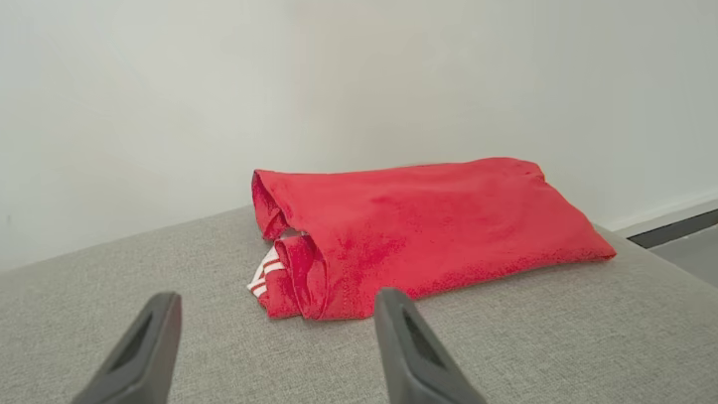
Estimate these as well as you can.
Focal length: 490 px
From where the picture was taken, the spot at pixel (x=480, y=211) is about 33.6 cm away.
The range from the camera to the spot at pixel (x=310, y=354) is 24.5 cm.
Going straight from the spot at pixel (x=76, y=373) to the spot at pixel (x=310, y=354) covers 12.9 cm.
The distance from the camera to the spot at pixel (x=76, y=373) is 23.6 cm.
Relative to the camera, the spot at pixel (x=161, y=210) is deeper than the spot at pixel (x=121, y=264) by 21.6 cm.
